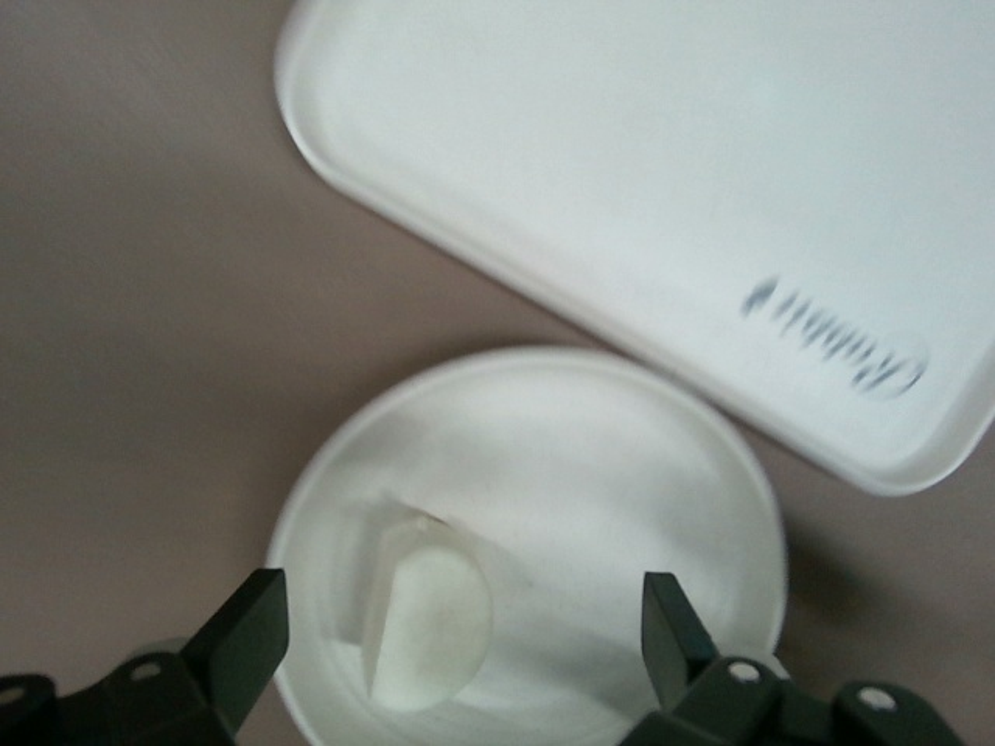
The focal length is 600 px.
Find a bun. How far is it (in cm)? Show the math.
Location: (428, 611)
Opposite edges: (408, 712), (448, 525)
Apparent size = √((448 - 408)² + (712 - 525)²) = 191 px
True size ≈ 6.8 cm
Depth = focal length · true size / apparent size = 600 · 6.8 / 191 = 21.4 cm
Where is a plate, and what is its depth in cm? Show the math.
Location: (622, 468)
Opposite edges: (269, 547), (784, 547)
Apparent size = 784 - 269 = 515 px
True size ≈ 19.2 cm
Depth = focal length · true size / apparent size = 600 · 19.2 / 515 = 22.4 cm
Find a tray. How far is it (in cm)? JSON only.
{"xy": [622, 173], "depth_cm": 21.2}
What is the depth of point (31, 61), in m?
0.191
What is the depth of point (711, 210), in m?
0.217
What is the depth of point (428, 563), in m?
0.215
